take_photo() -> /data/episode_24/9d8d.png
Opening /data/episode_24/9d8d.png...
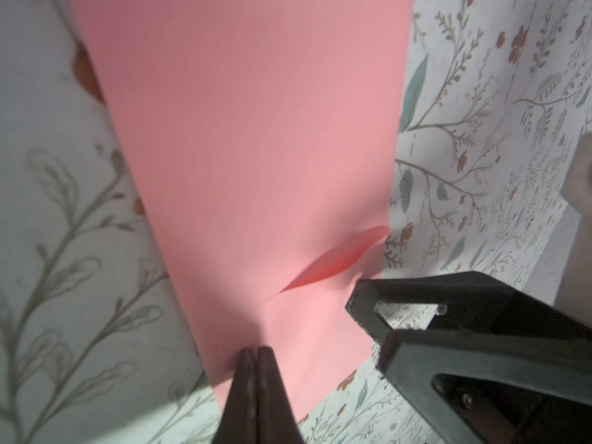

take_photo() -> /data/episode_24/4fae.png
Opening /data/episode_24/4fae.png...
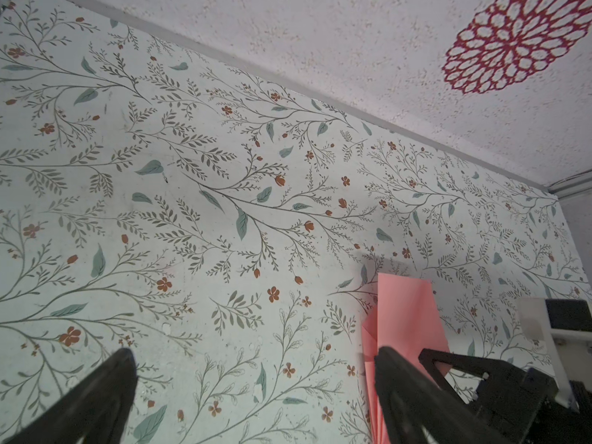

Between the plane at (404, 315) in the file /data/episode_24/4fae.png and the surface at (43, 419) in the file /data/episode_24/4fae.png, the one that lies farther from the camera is the plane at (404, 315) in the file /data/episode_24/4fae.png.
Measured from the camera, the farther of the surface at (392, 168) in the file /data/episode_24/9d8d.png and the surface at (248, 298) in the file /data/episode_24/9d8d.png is the surface at (392, 168) in the file /data/episode_24/9d8d.png.
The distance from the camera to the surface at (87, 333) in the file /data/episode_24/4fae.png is 8.2 inches.
